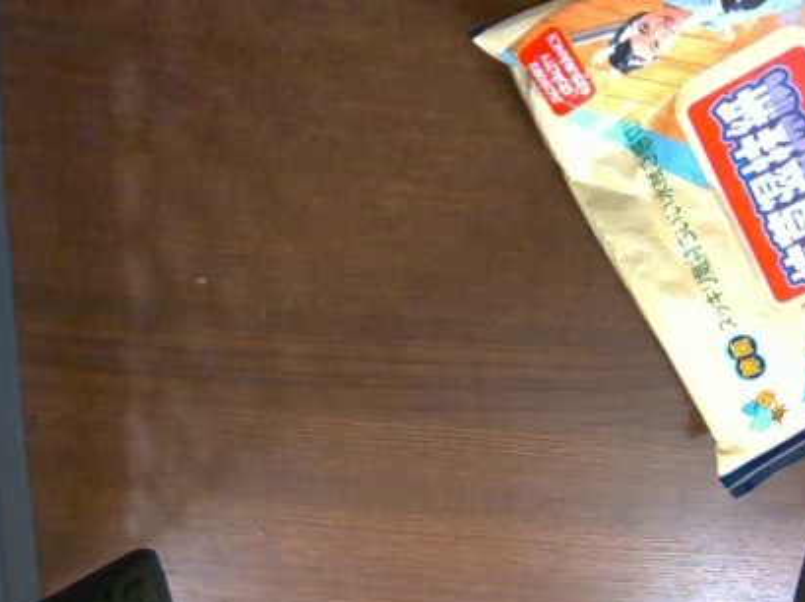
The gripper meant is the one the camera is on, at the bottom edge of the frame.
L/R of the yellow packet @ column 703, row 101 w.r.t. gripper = right
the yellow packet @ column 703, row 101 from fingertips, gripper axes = right by 7.9 cm, then up by 5.4 cm, then forward by 17.8 cm
